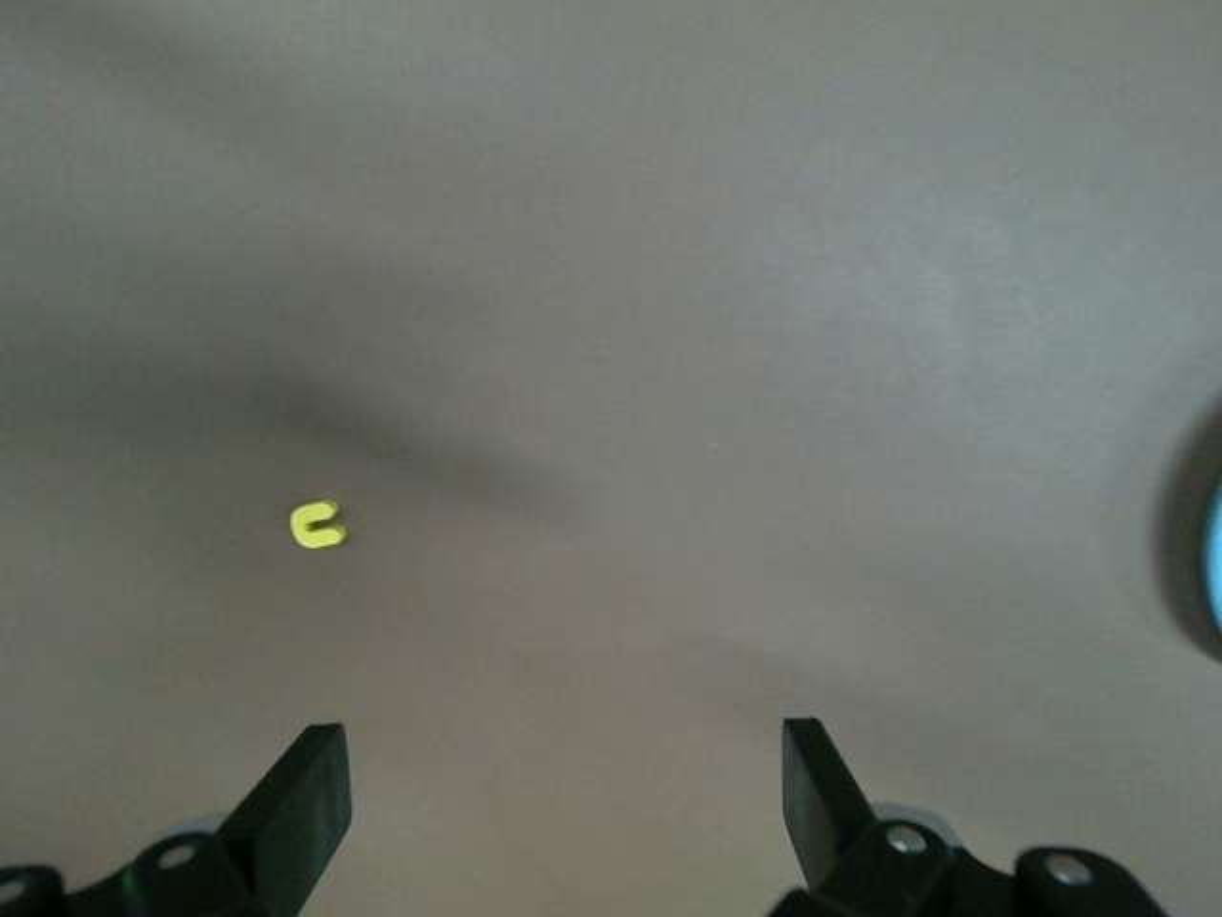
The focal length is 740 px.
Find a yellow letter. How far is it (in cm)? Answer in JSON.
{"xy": [316, 526], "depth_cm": 39.1}
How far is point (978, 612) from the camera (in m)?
0.399
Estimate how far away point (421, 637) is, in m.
0.409
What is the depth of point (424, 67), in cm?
33.9
